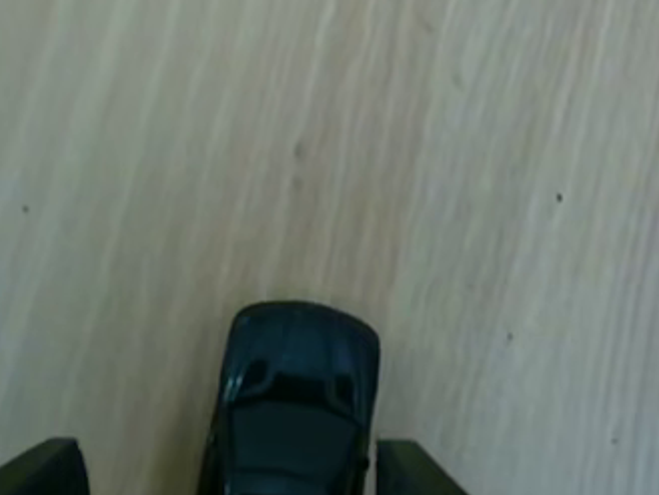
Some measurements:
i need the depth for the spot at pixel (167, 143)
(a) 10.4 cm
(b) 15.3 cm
(b)

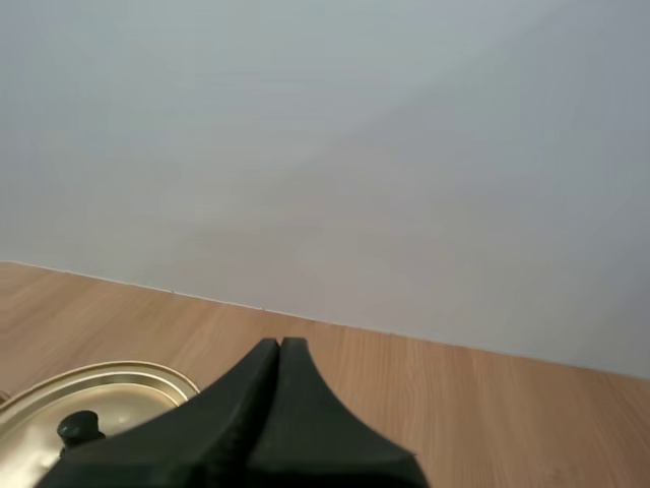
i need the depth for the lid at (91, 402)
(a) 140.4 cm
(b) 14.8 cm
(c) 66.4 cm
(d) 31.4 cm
(d)

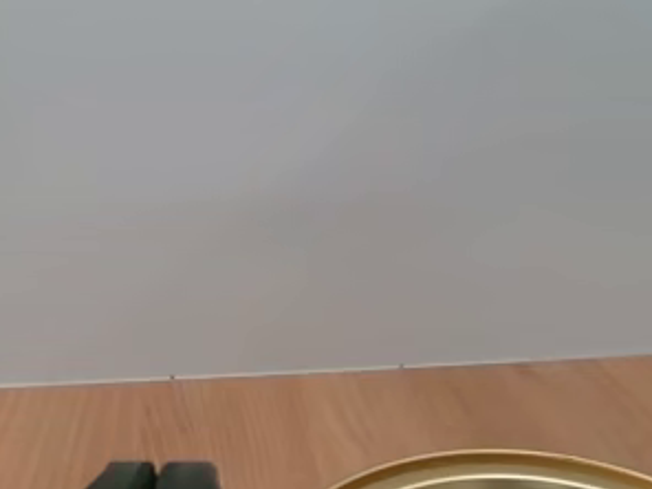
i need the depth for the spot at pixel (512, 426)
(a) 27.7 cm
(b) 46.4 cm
(b)

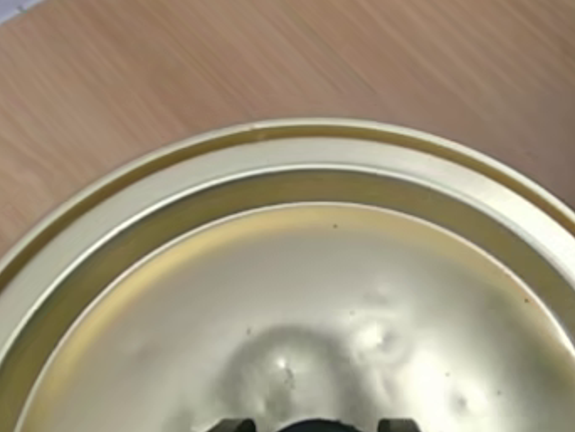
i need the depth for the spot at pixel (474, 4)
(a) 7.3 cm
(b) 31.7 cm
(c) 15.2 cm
(b)

